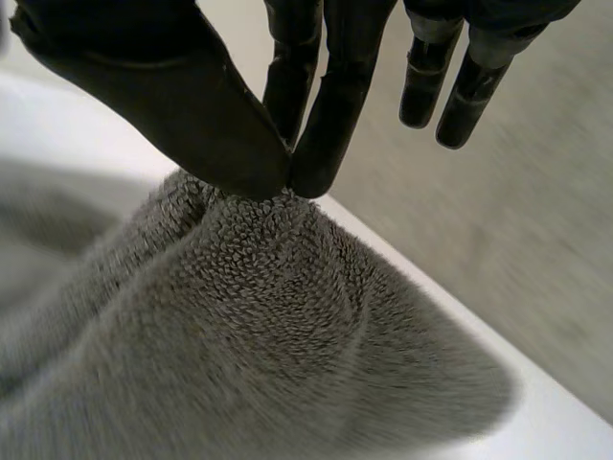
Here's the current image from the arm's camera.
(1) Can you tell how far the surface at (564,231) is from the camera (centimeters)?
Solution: About 54.1 cm.
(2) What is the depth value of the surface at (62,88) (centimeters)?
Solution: The surface at (62,88) sits about 69.3 cm away.
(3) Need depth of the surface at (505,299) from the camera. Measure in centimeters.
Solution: The surface at (505,299) sits about 58.9 cm away.
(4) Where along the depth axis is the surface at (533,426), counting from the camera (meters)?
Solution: The depth is 0.439 m.
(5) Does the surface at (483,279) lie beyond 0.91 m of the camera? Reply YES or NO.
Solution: NO.
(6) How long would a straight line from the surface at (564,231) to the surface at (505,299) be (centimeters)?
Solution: It comes to 13.3 cm.
